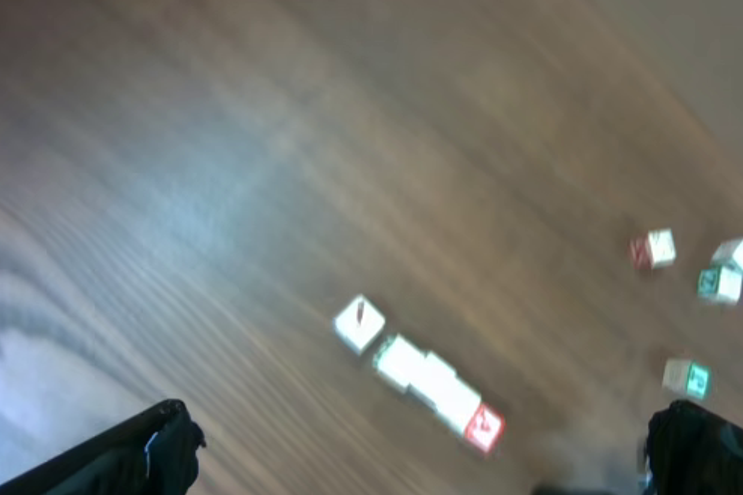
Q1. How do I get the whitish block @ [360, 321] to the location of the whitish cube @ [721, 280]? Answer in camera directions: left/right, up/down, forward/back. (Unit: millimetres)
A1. Right 365 mm / up 25 mm / forward 128 mm.

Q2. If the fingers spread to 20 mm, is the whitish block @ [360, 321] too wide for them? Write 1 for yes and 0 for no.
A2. 1

